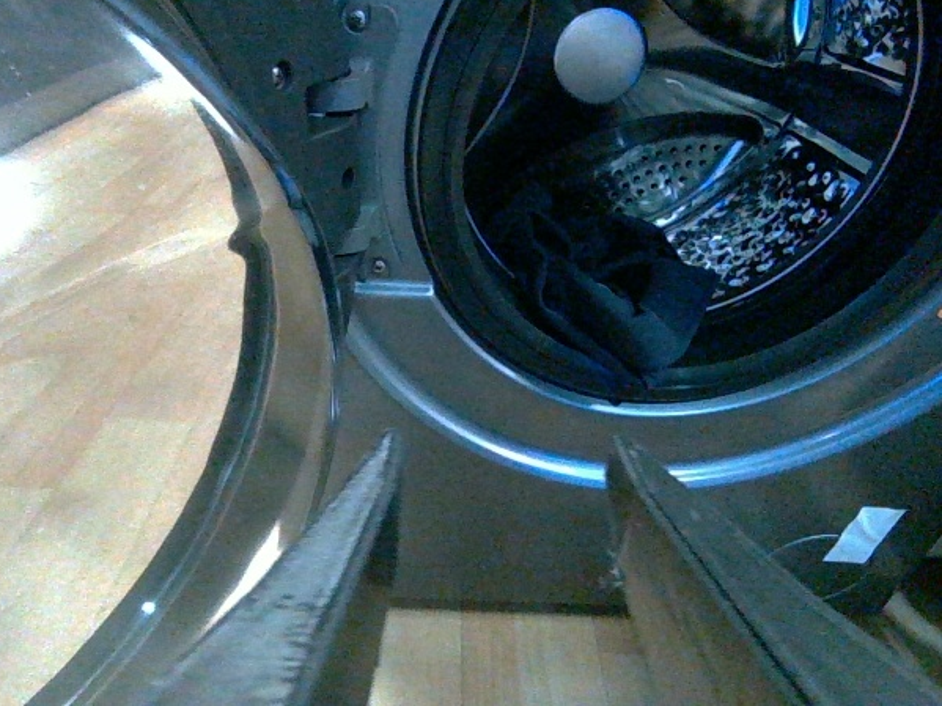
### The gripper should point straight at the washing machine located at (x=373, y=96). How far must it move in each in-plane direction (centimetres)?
Go 4.5 cm to the left and 1.0 cm up.

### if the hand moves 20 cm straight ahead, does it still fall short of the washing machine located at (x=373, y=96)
Yep

